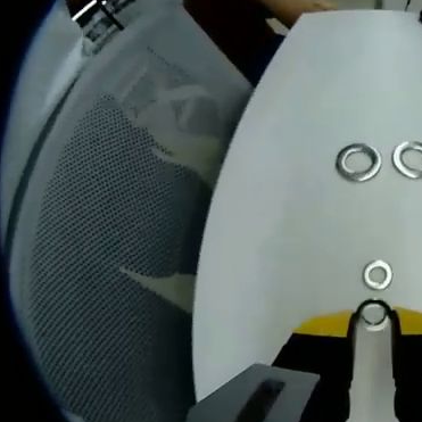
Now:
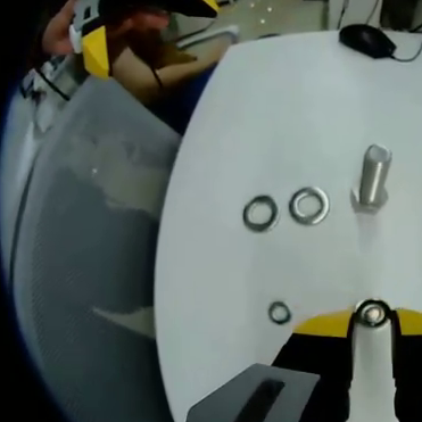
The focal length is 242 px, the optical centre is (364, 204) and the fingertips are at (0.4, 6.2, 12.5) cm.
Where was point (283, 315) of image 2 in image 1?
[382, 280]
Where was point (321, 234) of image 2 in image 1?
out of view
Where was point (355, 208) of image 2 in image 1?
out of view
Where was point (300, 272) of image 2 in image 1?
[405, 230]
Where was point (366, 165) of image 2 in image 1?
out of view
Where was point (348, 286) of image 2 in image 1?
out of view
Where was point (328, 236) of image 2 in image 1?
out of view
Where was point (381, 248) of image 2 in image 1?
out of view
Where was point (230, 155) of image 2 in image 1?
[318, 103]
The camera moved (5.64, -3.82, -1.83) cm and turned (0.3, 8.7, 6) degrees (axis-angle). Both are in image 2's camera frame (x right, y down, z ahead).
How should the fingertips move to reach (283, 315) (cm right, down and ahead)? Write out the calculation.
In image 1: (382, 280)
Lens distortion: too large to triangulate
Estimated depth ≈ 16.9 cm
Right of the camera ≈ -6.4 cm
Down from the camera ≈ 8.7 cm
Offset = (right, down, depth) − fingertips = (-6.4, 8.7, 16.9) − (0.4, 6.2, 12.5) = (-6.8, 2.5, 4.4) cm
If I closed now, would that point be between the fingertips? no
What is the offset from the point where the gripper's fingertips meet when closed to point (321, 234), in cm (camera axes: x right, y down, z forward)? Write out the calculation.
In image 1: out of view, so can't triangulate
Estimated depth ≈ 20.3 cm
Right of the camera = (x − centre x) × depth ÷ focal length = (321 − 364) × 20.3 ÷ 242 = -3.6 cm
Down from the camera = (y − centre y) × depth ÷ focal length = (234 − 204) × 20.3 ÷ 242 = 2.5 cm
Offset = (right, down, depth) − fingertips = (-3.6, 2.5, 20.3) − (0.4, 6.2, 12.5) = (-4.0, -3.7, 7.8) cm
If I closed now, would that point be between the fingertips? no
